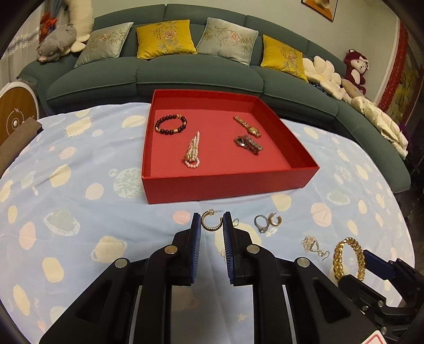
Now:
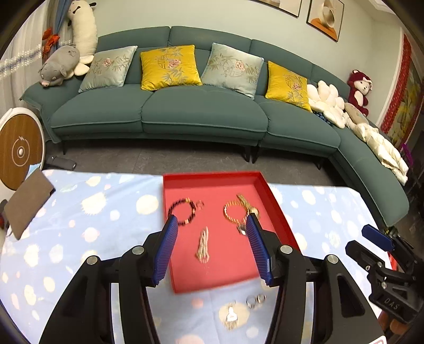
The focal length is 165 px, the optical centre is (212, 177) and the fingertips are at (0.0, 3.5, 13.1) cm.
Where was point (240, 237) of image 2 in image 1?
[238, 148]
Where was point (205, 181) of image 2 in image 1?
[199, 101]
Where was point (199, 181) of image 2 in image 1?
[192, 101]
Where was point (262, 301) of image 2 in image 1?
[277, 224]
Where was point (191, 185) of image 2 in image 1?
[183, 106]
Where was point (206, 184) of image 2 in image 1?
[199, 105]
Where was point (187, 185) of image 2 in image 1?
[179, 106]
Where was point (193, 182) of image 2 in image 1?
[185, 102]
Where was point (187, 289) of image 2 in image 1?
[167, 196]
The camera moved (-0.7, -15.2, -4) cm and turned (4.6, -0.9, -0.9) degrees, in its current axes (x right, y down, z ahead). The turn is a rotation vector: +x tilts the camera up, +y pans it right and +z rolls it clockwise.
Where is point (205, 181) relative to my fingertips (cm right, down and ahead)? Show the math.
In image 1: (199, 101)
Lens distortion: too large to triangulate
Estimated depth ≈ 38.7 cm
Right of the camera = (x - centre x) · depth / focal length = (205 - 212) · 38.7 / 165 = -1.6 cm
Down from the camera = (y - centre y) · depth / focal length = (181 - 177) · 38.7 / 165 = 0.9 cm
Offset = (right, down, depth) - fingertips = (-1.6, 0.9, 38.7) - (0.0, 3.5, 13.1) = (-1.6, -2.6, 25.6) cm
Between the fingers? no
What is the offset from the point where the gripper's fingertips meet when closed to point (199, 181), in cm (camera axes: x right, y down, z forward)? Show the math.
In image 1: (192, 101)
Lens distortion: too large to triangulate
Estimated depth ≈ 38.4 cm
Right of the camera = (x - centre x) · depth / focal length = (199 - 212) · 38.4 / 165 = -3.0 cm
Down from the camera = (y - centre y) · depth / focal length = (181 - 177) · 38.4 / 165 = 0.9 cm
Offset = (right, down, depth) - fingertips = (-3.0, 0.9, 38.4) - (0.0, 3.5, 13.1) = (-3.0, -2.6, 25.3) cm
Between the fingers? no
